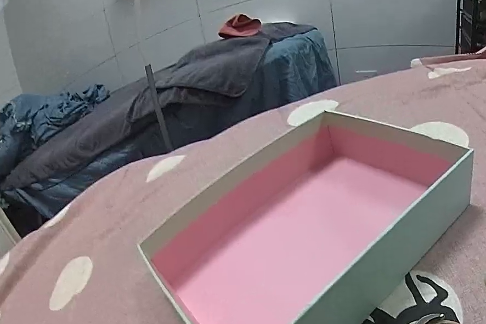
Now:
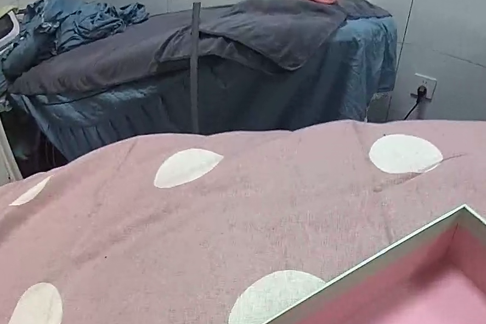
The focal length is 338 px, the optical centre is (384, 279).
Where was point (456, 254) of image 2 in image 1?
[337, 146]
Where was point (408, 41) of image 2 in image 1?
[340, 46]
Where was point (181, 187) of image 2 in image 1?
[162, 176]
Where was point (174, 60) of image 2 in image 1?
[142, 117]
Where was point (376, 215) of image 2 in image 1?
hidden
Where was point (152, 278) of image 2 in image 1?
[150, 224]
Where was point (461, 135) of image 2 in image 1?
[356, 88]
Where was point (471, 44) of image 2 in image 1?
[394, 29]
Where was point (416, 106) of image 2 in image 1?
hidden
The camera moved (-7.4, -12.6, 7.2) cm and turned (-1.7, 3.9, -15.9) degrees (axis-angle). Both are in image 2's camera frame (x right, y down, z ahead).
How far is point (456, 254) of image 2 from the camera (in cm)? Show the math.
Same point in image 1: (337, 146)
Lens distortion: too large to triangulate
Estimated depth ≈ 21.8 cm
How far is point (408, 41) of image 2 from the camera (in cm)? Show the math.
Same point in image 1: (340, 46)
Lens distortion: too large to triangulate
Estimated depth ≈ 102.3 cm
